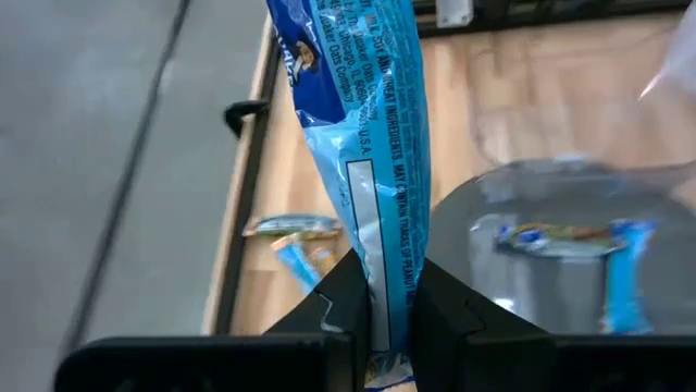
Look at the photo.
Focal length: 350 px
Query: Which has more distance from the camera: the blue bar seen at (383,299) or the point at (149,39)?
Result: the point at (149,39)
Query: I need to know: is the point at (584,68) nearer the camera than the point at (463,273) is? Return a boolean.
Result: false
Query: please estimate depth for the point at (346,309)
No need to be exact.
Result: 7 cm
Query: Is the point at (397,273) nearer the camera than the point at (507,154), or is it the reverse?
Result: the point at (397,273)
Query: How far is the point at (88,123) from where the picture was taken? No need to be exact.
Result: 189 cm
